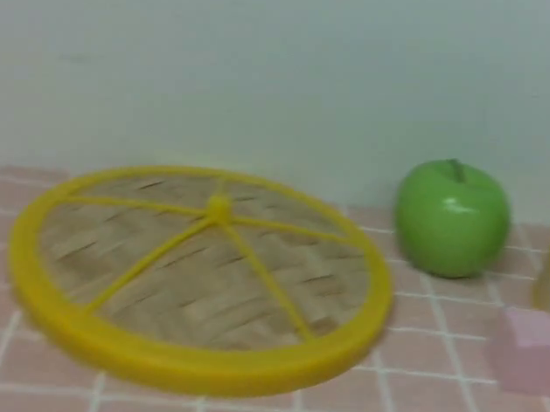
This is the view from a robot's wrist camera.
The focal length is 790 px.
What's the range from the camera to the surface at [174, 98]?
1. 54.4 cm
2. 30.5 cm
1
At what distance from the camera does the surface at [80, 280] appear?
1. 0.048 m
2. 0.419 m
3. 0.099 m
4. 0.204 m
2
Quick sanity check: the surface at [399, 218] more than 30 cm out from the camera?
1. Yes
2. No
1
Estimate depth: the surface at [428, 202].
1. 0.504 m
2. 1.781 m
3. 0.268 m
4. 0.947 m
1
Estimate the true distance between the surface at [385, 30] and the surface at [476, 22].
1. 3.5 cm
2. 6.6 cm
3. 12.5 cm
2
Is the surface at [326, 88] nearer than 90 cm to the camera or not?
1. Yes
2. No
1
